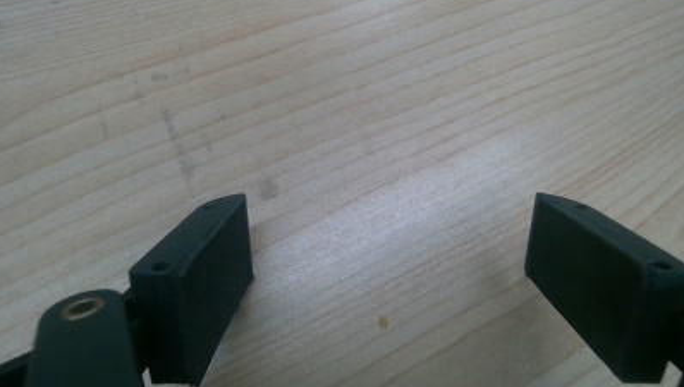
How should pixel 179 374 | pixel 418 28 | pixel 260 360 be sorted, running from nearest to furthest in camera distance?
1. pixel 179 374
2. pixel 260 360
3. pixel 418 28

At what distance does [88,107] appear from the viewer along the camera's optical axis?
126 mm

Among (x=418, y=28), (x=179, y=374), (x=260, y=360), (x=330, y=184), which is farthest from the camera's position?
(x=418, y=28)

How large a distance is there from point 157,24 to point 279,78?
52mm

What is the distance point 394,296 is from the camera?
0.110 metres

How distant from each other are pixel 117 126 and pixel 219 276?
0.080 m

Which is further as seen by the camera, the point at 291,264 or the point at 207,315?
the point at 291,264

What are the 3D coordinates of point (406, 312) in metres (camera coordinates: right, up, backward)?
(0.019, -0.035, -0.108)

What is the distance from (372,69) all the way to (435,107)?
0.092 ft

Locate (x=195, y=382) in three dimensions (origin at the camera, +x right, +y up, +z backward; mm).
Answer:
(-26, -34, -67)

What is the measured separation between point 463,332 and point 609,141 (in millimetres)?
93

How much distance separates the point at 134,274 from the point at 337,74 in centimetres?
10.2

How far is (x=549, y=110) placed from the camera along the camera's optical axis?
0.459 feet

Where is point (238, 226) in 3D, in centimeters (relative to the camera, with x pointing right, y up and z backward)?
(-2.3, -0.7, -8.4)

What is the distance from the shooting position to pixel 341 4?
151mm

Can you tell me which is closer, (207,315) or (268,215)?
(207,315)

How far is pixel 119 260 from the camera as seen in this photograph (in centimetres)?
10.8

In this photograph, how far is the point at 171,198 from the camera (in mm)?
116

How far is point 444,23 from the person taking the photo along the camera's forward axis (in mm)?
152

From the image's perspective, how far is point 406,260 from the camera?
114 mm

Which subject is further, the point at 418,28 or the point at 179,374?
the point at 418,28

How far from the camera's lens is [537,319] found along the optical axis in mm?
110

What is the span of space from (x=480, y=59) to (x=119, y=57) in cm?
13.6
